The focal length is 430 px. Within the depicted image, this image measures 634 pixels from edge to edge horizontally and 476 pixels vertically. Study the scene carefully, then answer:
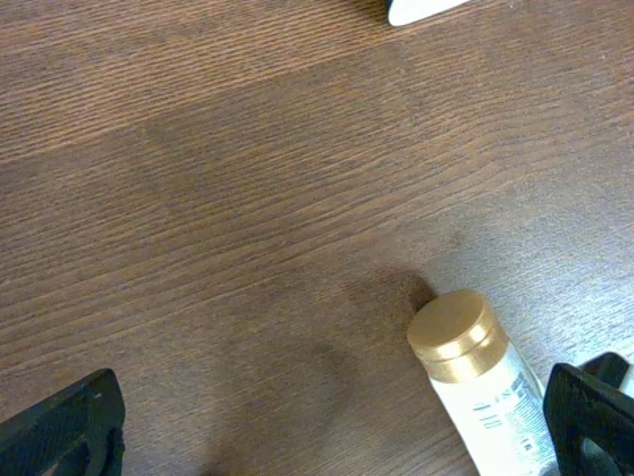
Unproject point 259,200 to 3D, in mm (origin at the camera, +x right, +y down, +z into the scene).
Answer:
(-32, -21, 244)

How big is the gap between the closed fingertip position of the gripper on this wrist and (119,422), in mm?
48

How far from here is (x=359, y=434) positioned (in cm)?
25.5

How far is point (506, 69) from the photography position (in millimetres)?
264

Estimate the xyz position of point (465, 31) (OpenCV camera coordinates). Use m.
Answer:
(0.092, -0.127, 0.259)

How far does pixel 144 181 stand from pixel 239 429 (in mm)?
147

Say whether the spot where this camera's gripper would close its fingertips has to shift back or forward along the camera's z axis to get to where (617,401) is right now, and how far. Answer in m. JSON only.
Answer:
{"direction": "back", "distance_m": 0.021}

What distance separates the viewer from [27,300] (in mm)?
228

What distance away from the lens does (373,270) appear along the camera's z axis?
0.833 feet

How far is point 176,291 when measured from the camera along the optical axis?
9.38 inches

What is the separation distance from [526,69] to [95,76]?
0.253m

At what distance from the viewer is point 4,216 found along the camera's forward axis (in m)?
0.225

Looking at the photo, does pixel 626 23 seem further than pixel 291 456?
Yes

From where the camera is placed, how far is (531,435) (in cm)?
21.4

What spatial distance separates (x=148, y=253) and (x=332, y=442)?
152 mm

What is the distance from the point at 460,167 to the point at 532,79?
0.076 meters

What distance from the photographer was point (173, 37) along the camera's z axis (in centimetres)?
23.5

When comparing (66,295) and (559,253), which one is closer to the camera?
(66,295)

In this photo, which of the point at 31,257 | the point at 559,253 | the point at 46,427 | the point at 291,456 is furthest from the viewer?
the point at 559,253

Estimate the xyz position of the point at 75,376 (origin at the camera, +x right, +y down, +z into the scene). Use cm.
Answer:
(-12.8, 7.3, 23.2)

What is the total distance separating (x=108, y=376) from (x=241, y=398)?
164 millimetres

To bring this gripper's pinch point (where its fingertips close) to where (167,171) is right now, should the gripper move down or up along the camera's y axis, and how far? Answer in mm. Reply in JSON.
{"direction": "up", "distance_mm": 70}

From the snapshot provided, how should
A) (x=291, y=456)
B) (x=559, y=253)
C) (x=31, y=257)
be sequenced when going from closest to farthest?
(x=31, y=257)
(x=291, y=456)
(x=559, y=253)

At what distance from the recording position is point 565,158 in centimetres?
27.1

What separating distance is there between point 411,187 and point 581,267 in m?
0.130

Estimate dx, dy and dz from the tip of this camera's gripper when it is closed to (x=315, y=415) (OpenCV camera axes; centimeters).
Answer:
(-0.4, 7.0, 15.6)
